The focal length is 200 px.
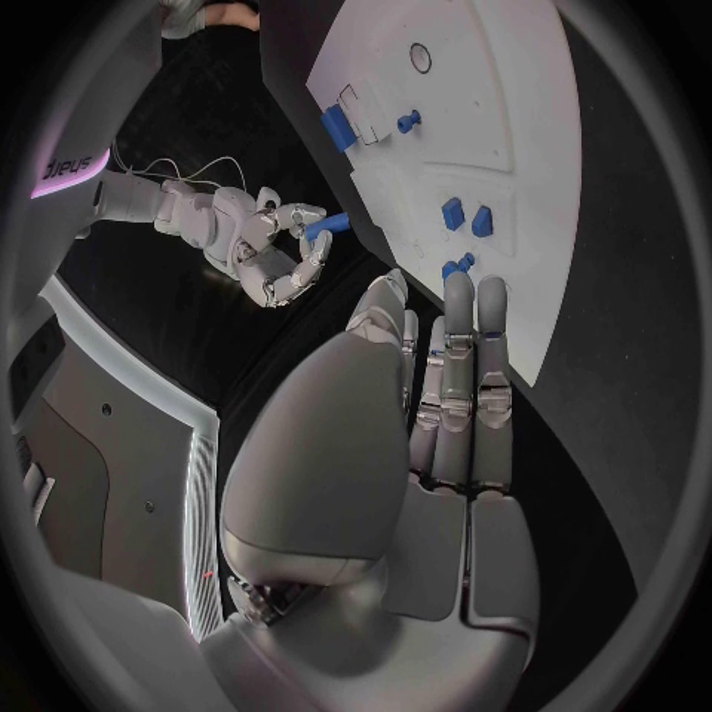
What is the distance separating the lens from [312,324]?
5.023 feet

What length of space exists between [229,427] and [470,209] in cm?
204.5

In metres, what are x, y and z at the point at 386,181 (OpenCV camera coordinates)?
(0.041, -0.211, 0.260)

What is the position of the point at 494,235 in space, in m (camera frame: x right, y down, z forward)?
(0.123, -0.090, 0.148)

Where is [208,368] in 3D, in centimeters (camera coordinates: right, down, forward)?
(-126.6, 7.0, 144.0)

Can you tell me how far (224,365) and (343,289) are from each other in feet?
3.71

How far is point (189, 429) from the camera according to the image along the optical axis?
1.39 m

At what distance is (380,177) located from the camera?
0.864 ft

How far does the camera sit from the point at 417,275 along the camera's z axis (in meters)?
0.40

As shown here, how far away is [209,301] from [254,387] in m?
0.70

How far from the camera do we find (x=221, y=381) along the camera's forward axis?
5.300ft

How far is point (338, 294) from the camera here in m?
1.51

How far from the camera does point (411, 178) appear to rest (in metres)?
0.20

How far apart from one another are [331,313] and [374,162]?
125.8cm

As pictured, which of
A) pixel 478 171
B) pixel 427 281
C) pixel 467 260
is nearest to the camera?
pixel 478 171

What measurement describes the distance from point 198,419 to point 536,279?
6.961 feet

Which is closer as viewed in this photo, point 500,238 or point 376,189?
point 500,238

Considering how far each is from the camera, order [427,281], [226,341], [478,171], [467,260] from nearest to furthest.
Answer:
1. [478,171]
2. [467,260]
3. [427,281]
4. [226,341]

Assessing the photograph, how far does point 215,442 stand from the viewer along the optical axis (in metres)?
1.60

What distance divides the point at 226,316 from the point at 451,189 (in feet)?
5.01

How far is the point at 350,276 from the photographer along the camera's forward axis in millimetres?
1509

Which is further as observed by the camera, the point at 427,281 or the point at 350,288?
the point at 350,288

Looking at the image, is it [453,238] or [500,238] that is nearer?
[500,238]
